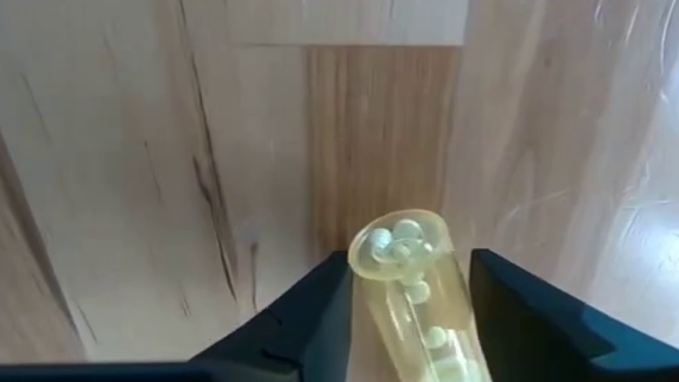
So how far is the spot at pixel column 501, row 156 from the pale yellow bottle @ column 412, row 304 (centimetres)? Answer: About 4.0 centimetres
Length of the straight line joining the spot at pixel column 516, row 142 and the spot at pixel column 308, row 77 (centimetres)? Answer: About 4.9 centimetres
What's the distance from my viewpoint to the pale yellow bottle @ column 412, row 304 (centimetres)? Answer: About 10.5 centimetres
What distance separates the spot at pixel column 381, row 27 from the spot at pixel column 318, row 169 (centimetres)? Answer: About 3.2 centimetres
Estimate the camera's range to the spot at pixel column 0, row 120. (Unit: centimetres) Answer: About 8.6 centimetres
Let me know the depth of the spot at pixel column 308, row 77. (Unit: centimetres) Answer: About 8.8 centimetres
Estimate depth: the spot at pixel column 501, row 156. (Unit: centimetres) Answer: About 10.2 centimetres
